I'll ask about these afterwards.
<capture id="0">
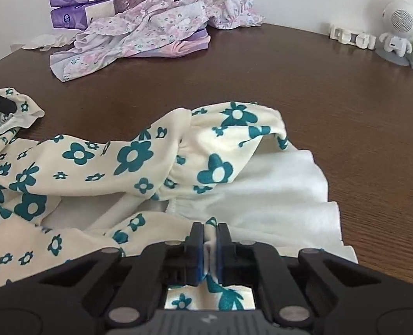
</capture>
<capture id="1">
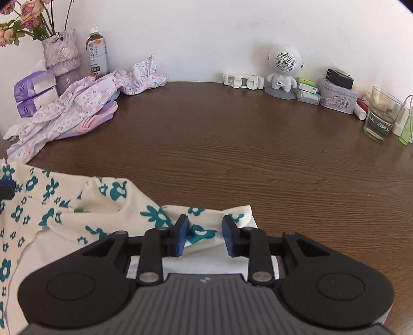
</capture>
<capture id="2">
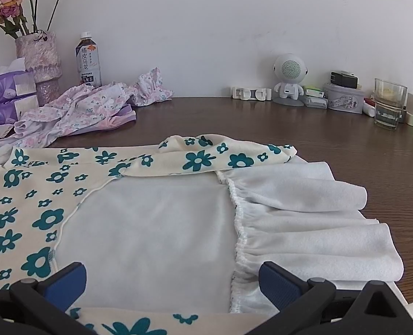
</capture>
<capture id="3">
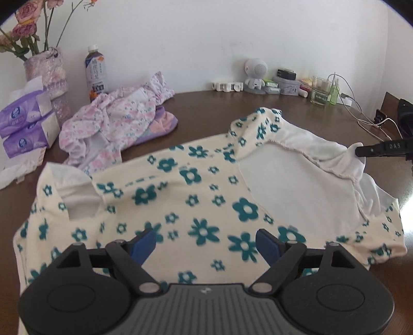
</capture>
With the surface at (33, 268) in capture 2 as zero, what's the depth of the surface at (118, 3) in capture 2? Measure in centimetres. approx. 47.1 centimetres
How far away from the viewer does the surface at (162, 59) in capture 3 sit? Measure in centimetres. approx. 49.7 centimetres
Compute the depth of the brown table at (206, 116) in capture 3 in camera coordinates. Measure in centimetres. approx. 42.5 centimetres
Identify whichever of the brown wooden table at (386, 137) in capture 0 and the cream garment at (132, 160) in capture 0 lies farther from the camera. the brown wooden table
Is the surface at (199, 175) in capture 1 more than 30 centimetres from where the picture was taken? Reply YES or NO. NO
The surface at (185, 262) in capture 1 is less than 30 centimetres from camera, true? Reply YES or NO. YES
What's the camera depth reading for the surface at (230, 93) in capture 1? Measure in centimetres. approx. 42.0 centimetres
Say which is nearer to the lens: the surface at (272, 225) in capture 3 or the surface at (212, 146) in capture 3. the surface at (272, 225) in capture 3
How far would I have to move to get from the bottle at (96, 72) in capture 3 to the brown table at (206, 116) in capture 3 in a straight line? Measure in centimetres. approx. 34.2 centimetres
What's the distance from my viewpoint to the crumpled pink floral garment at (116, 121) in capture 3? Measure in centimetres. approx. 36.2 centimetres
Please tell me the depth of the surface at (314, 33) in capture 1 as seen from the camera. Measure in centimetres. approx. 33.3 centimetres
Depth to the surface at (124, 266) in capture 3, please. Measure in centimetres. approx. 7.1 centimetres
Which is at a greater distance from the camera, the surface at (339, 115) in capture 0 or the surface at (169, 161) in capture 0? the surface at (339, 115) in capture 0
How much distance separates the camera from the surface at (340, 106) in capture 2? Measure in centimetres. approx. 63.8 centimetres
